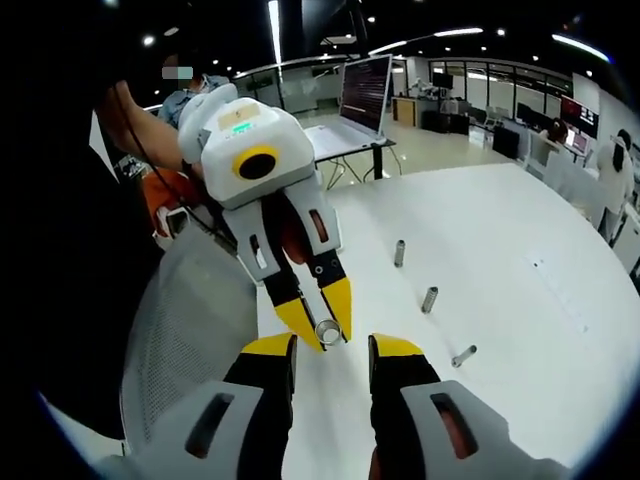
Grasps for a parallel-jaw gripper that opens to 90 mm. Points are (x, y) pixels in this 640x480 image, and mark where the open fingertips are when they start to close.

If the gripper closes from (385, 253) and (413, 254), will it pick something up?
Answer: Yes

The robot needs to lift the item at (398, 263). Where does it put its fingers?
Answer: [[389, 254], [409, 256]]

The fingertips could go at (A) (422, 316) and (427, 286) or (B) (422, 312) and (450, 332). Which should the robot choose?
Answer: A

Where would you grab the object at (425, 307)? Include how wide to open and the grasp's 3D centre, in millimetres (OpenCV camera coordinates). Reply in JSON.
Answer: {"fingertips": [[416, 300], [440, 302]], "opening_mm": 39, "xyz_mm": [148, 84, 281]}

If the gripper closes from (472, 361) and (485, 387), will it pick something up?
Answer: No

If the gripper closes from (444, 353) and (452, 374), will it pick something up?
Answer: No

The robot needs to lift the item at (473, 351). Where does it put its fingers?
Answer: [[457, 343], [469, 370]]

